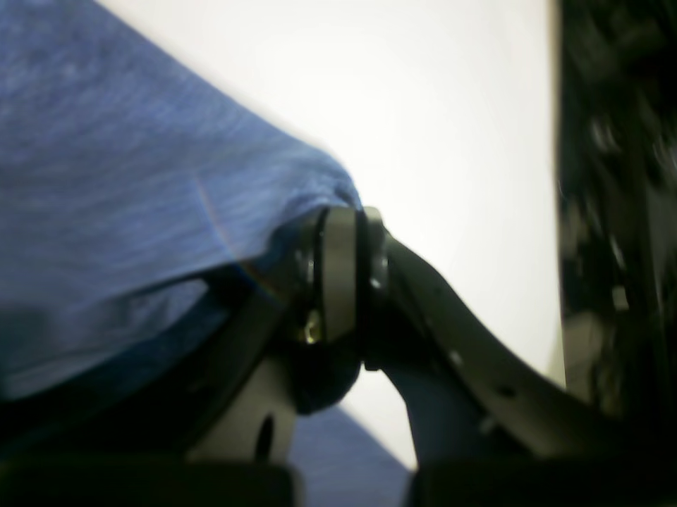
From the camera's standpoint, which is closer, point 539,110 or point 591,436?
point 591,436

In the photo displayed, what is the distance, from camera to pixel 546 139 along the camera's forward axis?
461 millimetres

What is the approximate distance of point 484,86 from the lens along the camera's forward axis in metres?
0.378

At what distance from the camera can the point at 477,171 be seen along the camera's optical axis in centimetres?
34.9

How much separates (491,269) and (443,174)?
10.1cm

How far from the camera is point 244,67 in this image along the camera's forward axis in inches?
8.28

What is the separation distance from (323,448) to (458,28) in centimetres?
37.7

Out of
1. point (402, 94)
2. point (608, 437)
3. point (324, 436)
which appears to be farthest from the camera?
point (402, 94)

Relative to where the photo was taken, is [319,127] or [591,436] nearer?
[591,436]

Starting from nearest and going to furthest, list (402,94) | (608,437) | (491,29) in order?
(608,437) < (402,94) < (491,29)

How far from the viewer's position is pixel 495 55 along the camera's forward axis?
404 mm

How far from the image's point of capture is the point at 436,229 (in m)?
0.301

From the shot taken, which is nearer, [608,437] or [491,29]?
[608,437]

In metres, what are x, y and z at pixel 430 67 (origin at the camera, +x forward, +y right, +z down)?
(0.321, 0.079, -0.158)

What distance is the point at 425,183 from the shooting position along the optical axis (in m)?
0.299

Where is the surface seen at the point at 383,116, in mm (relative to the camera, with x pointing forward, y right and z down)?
(277, 34, -99)

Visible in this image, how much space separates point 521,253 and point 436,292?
34.7 centimetres

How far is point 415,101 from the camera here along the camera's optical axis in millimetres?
302

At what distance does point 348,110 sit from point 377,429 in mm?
204

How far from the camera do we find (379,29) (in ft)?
0.939

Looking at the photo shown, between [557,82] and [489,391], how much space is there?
60.1cm

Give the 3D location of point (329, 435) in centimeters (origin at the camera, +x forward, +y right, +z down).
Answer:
(21.3, -0.4, 10.0)

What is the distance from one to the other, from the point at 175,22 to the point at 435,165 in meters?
0.200
